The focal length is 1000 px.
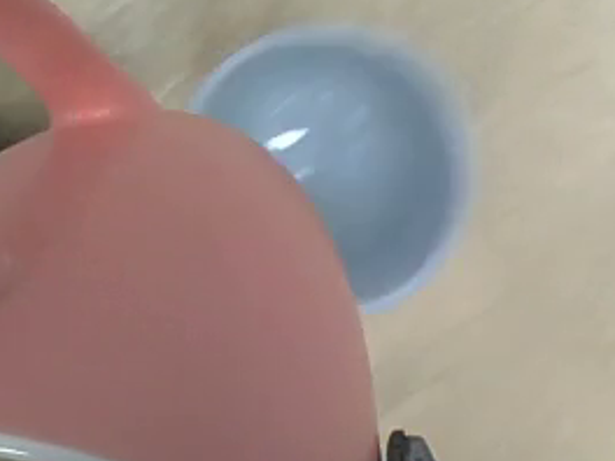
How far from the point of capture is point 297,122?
14.19 inches

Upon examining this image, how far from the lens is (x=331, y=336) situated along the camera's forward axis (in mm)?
133

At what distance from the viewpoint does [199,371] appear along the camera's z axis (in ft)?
0.346

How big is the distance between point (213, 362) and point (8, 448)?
0.026 metres

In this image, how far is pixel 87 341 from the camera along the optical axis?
0.333 ft

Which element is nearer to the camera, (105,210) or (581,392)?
(105,210)

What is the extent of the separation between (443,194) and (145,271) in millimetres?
191

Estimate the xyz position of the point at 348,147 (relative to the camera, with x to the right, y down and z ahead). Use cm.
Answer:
(1.6, -2.9, 36.3)

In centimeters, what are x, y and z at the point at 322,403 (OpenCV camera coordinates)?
(0.2, 2.1, 12.0)

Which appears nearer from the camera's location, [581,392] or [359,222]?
[359,222]

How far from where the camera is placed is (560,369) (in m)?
0.410

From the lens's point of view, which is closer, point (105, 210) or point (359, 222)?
point (105, 210)

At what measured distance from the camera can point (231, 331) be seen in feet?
0.376

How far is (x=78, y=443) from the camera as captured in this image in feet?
0.292

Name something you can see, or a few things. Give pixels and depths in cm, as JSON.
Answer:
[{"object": "pink mug", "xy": [103, 303], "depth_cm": 10.8}]

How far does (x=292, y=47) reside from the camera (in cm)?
28.3

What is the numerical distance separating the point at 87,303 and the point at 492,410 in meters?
0.331

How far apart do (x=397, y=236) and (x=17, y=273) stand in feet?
0.706
